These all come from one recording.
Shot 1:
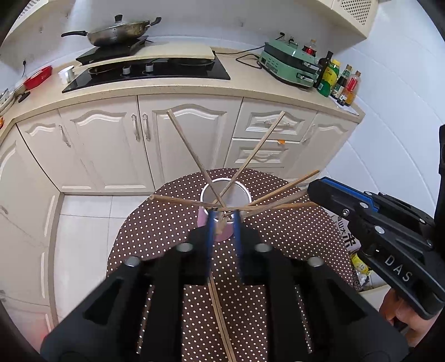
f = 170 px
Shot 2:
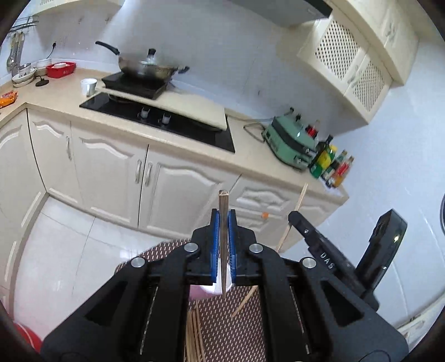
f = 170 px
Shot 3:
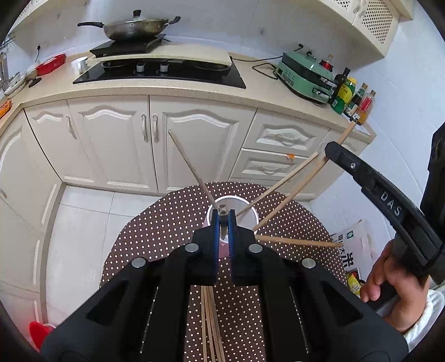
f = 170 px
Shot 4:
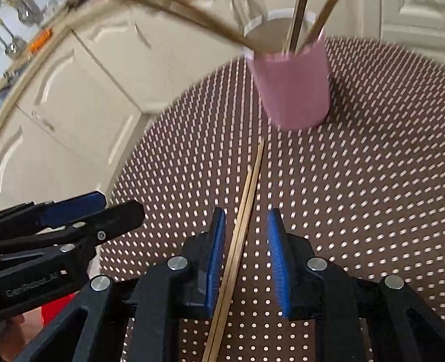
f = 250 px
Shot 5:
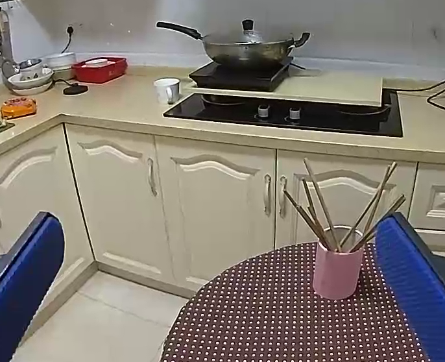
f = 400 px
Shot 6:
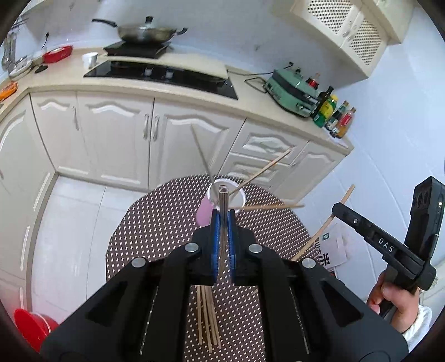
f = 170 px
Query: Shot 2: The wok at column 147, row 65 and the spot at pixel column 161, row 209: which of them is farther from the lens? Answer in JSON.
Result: {"estimate": "spot at pixel column 161, row 209"}
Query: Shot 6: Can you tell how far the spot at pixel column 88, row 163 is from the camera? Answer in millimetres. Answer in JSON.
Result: {"estimate_mm": 816}
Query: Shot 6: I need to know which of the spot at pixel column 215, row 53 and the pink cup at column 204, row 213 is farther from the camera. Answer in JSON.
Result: {"estimate": "spot at pixel column 215, row 53"}
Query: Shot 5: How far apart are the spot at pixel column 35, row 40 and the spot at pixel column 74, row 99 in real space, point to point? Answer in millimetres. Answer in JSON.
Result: {"estimate_mm": 613}
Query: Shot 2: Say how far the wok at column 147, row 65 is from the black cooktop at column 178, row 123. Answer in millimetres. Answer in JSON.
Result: {"estimate_mm": 301}
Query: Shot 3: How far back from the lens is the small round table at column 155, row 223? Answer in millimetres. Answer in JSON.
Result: {"estimate_mm": 315}
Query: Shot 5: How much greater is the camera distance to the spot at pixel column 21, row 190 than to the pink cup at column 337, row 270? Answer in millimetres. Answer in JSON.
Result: {"estimate_mm": 621}
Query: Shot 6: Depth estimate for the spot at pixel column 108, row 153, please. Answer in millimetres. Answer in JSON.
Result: {"estimate_mm": 786}
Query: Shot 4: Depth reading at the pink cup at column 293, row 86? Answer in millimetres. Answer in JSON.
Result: {"estimate_mm": 215}
